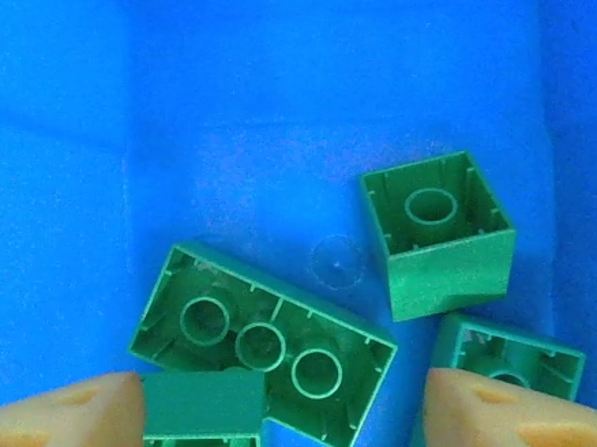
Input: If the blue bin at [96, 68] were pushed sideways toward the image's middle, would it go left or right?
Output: right
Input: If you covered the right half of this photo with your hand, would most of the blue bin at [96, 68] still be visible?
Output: yes
